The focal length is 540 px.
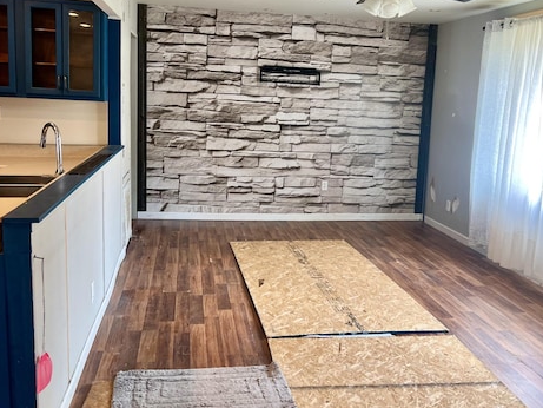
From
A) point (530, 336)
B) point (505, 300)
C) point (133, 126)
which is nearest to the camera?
point (530, 336)

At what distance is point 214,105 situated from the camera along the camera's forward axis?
20.1 ft

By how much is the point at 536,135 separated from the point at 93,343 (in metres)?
3.68

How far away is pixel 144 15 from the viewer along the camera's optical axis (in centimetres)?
579

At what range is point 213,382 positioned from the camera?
9.08 ft

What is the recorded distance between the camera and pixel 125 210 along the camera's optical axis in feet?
16.4

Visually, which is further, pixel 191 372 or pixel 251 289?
pixel 251 289

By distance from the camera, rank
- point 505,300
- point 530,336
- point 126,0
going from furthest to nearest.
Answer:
point 126,0 → point 505,300 → point 530,336

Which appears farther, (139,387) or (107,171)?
(107,171)

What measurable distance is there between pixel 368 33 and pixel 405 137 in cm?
135

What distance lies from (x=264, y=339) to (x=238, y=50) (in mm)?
3781

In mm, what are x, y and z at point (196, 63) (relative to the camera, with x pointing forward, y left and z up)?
(6004, 847, 1586)

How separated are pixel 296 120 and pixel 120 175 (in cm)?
242

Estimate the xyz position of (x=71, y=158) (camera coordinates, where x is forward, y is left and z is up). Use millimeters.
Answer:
(4264, 1574, 360)

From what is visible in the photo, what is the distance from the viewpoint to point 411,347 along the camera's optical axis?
321 cm

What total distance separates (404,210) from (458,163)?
3.64ft

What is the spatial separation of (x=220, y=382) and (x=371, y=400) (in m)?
0.76

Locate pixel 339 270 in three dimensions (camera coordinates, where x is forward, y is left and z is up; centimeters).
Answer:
(461, -59, -57)

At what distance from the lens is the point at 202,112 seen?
6.12 metres

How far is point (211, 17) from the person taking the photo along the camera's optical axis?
19.5 ft

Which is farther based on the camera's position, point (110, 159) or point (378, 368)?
point (110, 159)

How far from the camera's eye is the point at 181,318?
3.57m

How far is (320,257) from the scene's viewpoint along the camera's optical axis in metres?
4.97
